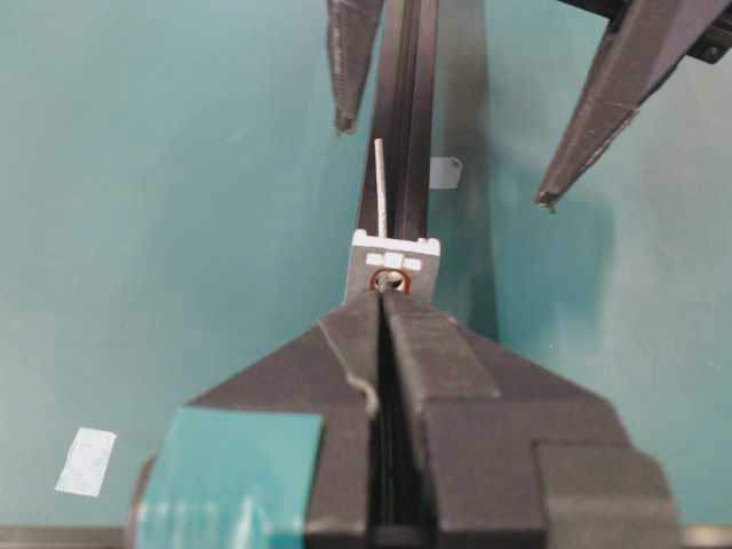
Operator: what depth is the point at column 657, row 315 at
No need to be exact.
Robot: Around 24 cm.
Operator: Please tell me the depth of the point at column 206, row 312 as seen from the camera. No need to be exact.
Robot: Around 22 cm.
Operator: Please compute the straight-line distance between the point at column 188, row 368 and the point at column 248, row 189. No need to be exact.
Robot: Around 7 cm.
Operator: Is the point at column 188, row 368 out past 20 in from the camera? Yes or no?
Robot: No.
